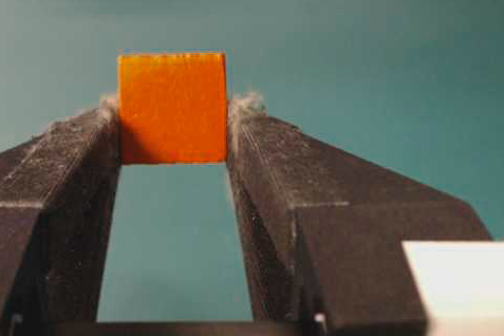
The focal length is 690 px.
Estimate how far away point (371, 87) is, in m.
0.337
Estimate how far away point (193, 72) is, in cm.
15.6
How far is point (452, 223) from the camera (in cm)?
8.6
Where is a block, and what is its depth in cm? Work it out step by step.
Position in the image: (173, 93)
Opposite edges: (171, 54), (174, 162)
Apparent size = sqrt((174 - 171)^2 + (162 - 54)^2) = 108 px
Physical size ≈ 2.4 cm
Depth = focal length * physical size / apparent size = 690 * 2.4 / 108 = 15.3 cm
